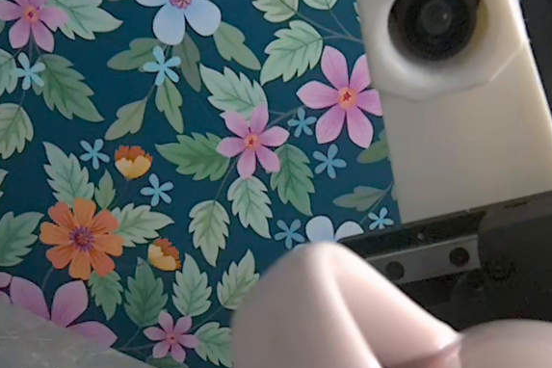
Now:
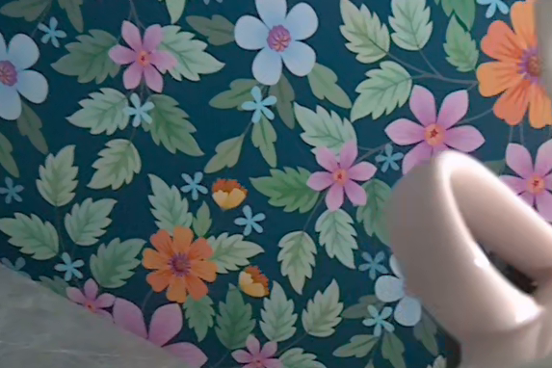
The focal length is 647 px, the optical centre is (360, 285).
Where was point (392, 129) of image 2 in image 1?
[304, 92]
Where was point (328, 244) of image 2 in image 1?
[241, 213]
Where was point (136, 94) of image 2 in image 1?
[24, 54]
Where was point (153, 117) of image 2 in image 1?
[45, 79]
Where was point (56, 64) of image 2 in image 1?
out of view
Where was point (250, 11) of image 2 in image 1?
out of view
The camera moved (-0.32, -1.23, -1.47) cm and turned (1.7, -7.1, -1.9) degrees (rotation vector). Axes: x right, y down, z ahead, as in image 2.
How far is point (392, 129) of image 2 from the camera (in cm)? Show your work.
Match in image 1: (304, 92)
Lens distortion: small, but non-square pixels can throw off triangulation
Depth ~ 69.6 cm
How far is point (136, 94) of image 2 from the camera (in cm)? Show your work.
Match in image 1: (24, 54)
Lens distortion: small, but non-square pixels can throw off triangulation
Depth ~ 69.6 cm
